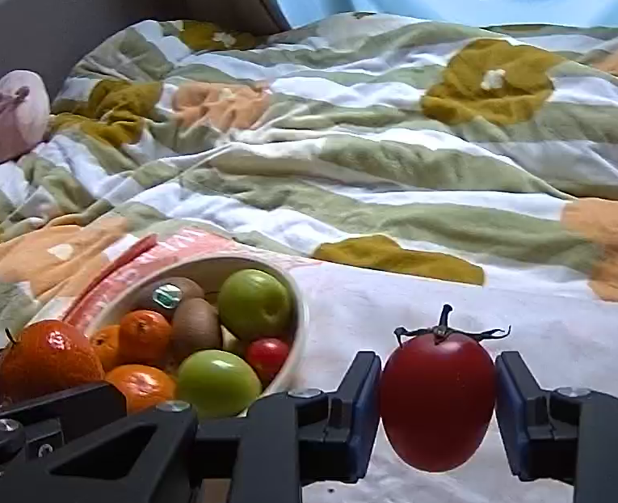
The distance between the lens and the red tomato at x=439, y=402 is 12 centimetres.
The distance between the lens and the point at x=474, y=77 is 101 centimetres.
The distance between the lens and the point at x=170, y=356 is 41 centimetres.
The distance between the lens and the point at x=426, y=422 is 13 centimetres.
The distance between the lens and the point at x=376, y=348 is 42 centimetres.
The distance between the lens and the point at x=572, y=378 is 35 centimetres.
